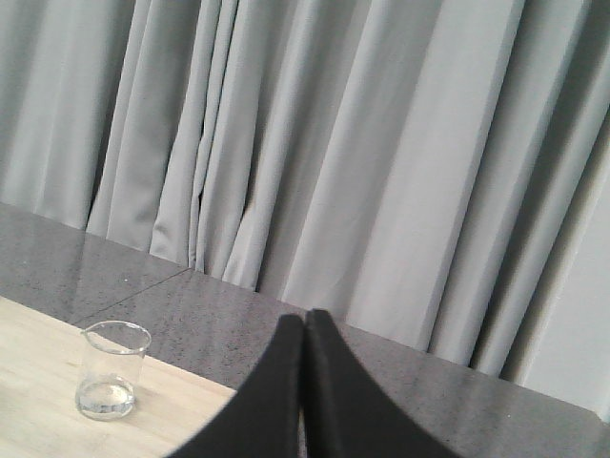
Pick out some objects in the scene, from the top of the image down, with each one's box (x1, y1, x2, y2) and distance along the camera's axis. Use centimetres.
- gray curtain: [0, 0, 610, 385], 73.7 cm
- clear glass beaker: [75, 321, 152, 421], 35.0 cm

